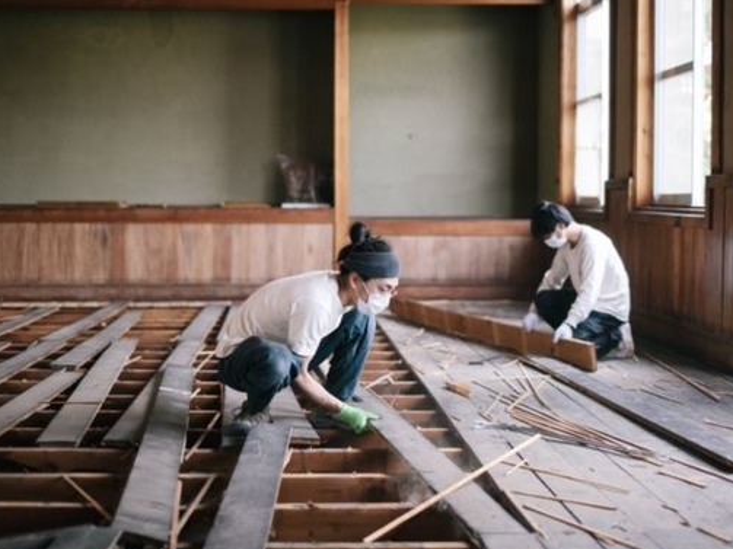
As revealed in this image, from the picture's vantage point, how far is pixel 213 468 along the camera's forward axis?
11.7ft

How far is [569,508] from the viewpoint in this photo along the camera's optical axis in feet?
10.2

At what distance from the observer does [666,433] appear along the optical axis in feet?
13.3

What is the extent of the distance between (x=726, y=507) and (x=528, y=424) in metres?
1.18

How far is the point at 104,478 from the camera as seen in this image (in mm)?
3294

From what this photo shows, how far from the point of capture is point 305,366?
3.72 metres

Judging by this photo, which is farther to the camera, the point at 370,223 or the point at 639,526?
the point at 370,223

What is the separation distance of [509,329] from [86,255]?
4.09 m

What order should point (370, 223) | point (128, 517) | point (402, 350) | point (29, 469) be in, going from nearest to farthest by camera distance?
1. point (128, 517)
2. point (29, 469)
3. point (402, 350)
4. point (370, 223)

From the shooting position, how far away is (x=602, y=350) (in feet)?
19.2

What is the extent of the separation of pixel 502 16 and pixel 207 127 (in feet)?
9.42

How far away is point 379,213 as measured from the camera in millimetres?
9750

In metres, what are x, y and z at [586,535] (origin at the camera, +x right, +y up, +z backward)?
(0.60, -0.71, -2.86)

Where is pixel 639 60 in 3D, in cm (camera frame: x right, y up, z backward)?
(176, 139, -679)

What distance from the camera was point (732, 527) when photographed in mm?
2950

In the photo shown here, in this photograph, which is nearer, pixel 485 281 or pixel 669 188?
pixel 669 188

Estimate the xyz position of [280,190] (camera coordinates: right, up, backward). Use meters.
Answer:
(-0.78, 0.77, -9.64)

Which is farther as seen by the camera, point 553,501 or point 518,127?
point 518,127

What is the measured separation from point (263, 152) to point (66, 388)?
5.13 m

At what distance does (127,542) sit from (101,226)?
20.9 ft

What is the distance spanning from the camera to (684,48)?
6.40 metres

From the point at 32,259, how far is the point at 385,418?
5459 mm

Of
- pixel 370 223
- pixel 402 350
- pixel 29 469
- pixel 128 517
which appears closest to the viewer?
pixel 128 517
